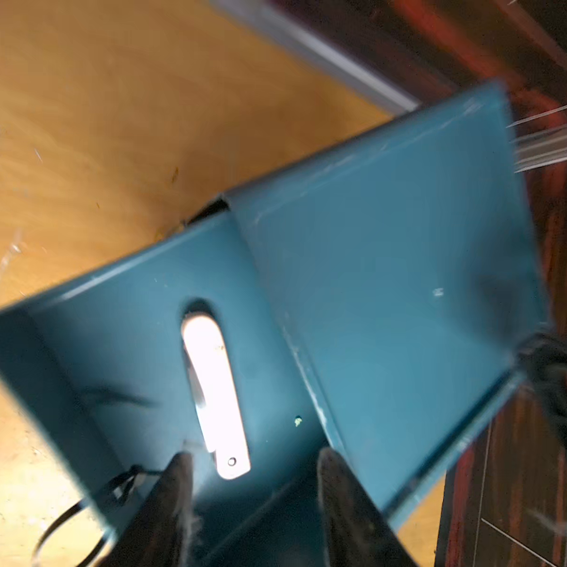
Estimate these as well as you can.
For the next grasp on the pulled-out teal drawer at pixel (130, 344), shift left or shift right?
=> Left for the pulled-out teal drawer at pixel (130, 344).
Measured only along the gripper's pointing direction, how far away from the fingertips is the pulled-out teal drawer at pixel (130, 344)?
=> It's 81 mm.
